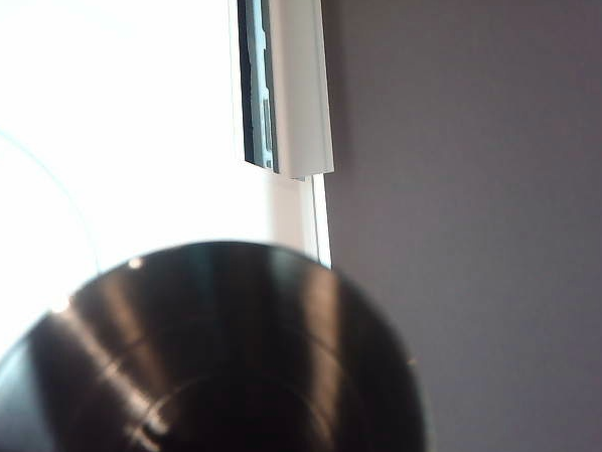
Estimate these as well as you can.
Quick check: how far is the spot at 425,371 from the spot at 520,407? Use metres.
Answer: 0.092m
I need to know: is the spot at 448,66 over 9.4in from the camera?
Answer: Yes
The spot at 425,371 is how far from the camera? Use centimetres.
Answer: 47.5cm
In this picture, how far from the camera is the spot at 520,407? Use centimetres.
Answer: 42.3cm
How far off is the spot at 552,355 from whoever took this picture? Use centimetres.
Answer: 41.4cm
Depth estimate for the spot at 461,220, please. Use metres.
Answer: 0.472m
